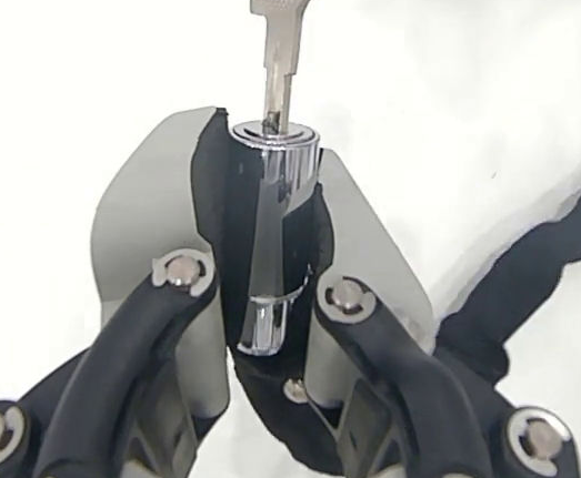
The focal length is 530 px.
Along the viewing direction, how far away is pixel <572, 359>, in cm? 22.0 centimetres
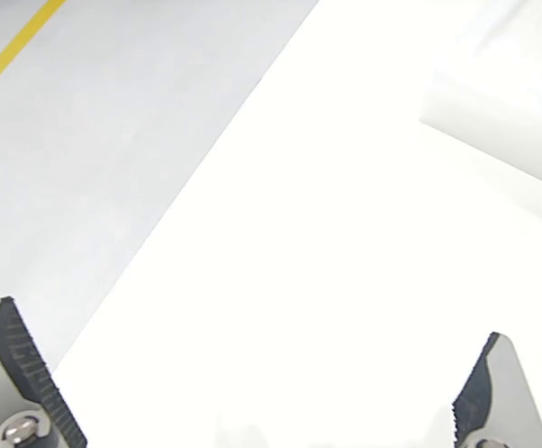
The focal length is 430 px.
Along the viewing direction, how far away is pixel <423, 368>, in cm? 23.7 centimetres
